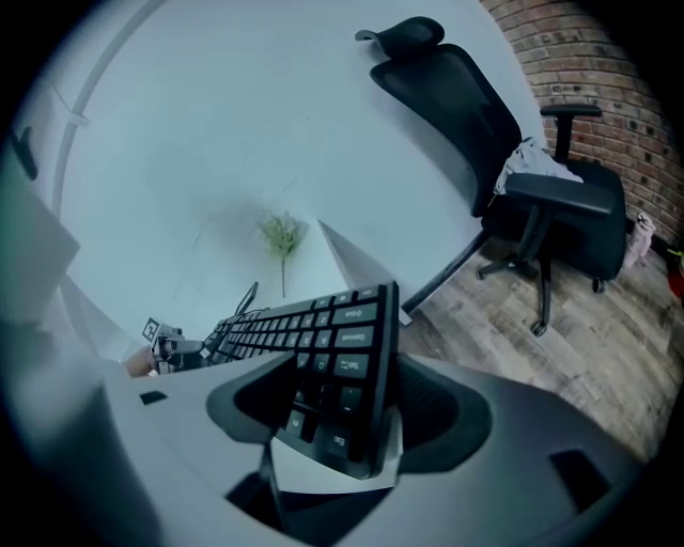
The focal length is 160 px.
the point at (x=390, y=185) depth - 54.6 cm
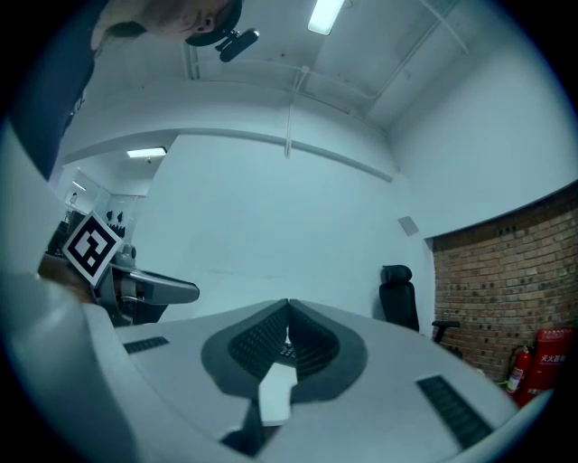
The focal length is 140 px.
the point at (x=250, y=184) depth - 91.6 cm
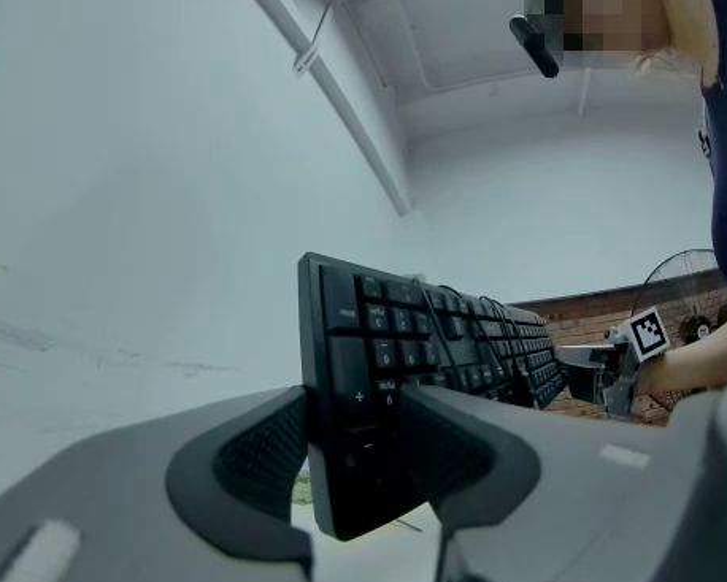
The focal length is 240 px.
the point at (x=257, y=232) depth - 48.8 cm
